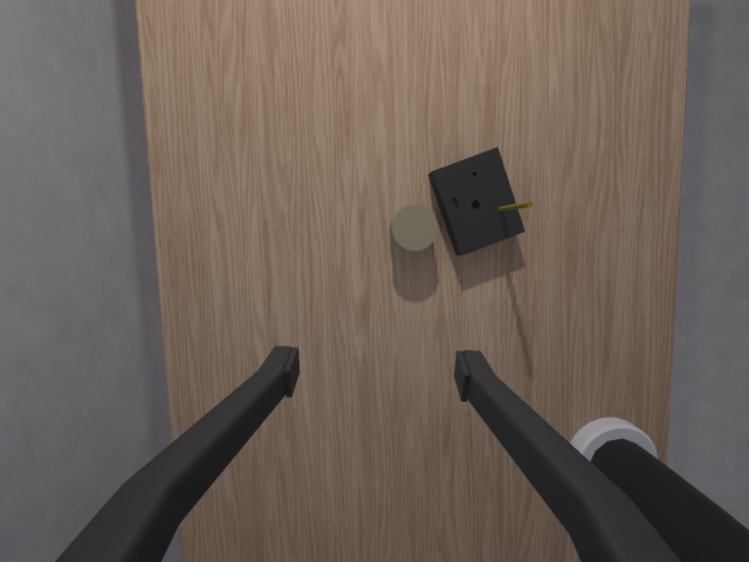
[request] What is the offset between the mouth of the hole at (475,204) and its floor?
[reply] 1 centimeter
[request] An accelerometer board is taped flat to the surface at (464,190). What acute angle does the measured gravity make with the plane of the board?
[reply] 90°
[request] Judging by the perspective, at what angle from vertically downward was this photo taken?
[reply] 7°
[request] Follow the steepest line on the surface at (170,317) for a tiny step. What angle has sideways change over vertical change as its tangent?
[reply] 90°
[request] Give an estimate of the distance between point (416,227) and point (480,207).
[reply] 7 centimeters
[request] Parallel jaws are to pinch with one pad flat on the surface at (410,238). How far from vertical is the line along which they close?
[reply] 0°
